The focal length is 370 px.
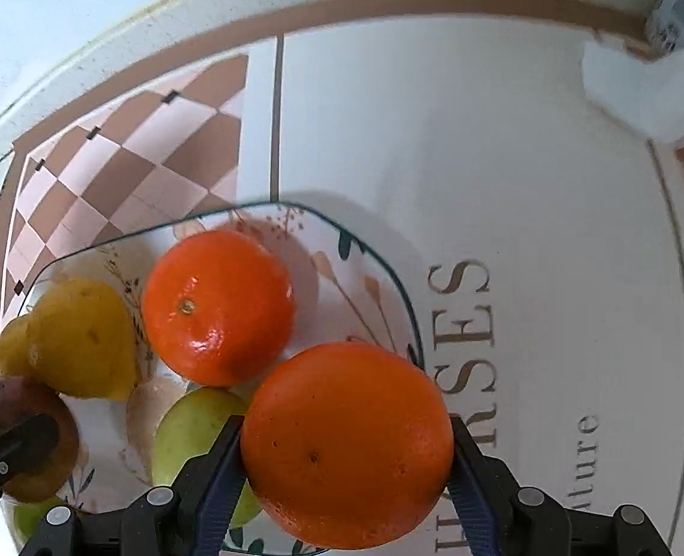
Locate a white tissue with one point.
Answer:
[640, 92]

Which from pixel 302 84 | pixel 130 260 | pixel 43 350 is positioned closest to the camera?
pixel 43 350

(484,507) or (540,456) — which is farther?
(540,456)

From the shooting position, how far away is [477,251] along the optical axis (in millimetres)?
166

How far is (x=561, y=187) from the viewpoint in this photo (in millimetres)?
163

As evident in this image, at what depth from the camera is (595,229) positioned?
0.511ft

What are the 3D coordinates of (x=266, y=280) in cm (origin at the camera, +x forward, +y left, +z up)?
(13.3, 2.7, -0.1)

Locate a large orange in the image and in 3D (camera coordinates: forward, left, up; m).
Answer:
[347, 443], at (0.080, -0.001, -0.038)

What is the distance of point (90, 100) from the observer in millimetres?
252

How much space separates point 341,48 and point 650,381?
0.856 ft

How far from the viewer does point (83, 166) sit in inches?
9.27

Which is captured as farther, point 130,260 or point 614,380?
point 130,260

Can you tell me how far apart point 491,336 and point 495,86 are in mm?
142

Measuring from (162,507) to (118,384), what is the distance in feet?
0.377

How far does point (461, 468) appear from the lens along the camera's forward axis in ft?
0.271

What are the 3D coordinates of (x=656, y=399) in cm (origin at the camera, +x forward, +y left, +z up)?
(13.2, -16.3, -5.5)

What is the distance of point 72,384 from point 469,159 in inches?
8.78

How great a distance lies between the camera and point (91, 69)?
233 mm

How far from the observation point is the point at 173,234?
0.170 metres
